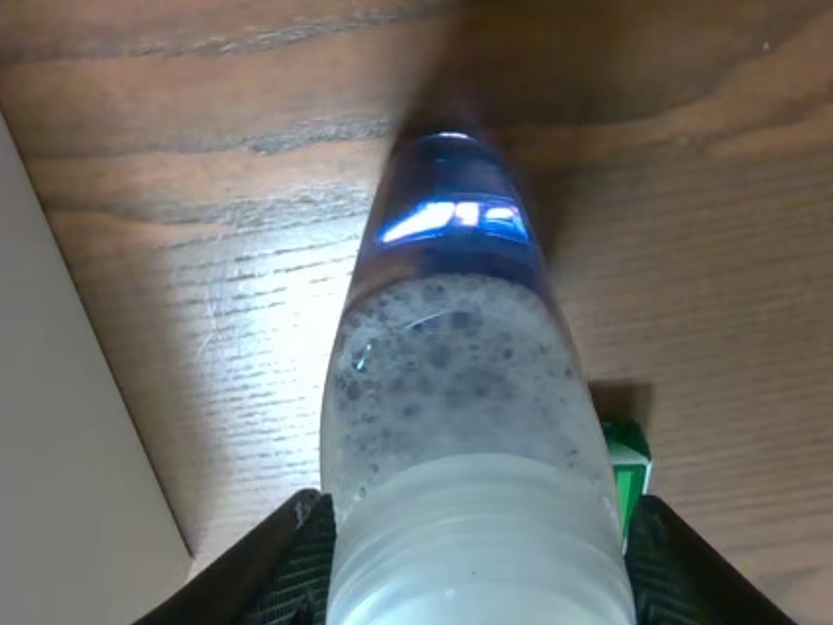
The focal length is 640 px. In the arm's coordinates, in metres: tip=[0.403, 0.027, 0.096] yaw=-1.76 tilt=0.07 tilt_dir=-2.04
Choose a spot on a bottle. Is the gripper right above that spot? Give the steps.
Bottle: at (480, 582)
Going straight down, the gripper lands at: (447, 273)
Gap right in the image ~ -0.001 m
Gap up in the image ~ 0.016 m, ignoring height (the point only appears below the landing spot because of the viewpoint)
Image right, in the arm's axes = (cos(yaw), sin(yaw)) = (cos(-1.76), sin(-1.76)) = (-0.188, -0.982)
Image up, in the arm's axes = (-sin(yaw), cos(yaw)) = (0.982, -0.188)
Move = gap right * image right + gap up * image up = -0.001 * (-0.188, -0.982) + 0.016 * (0.982, -0.188) = (0.016, -0.002) m
Target = tip + move = (0.403, 0.027) + (0.016, -0.002) = (0.419, 0.025) m
Length of the move = sqrt(0.016**2 + (-0.002)**2) = 0.016 m
Lined up (within 0.02 m)? 0.016 < 0.02, so yes
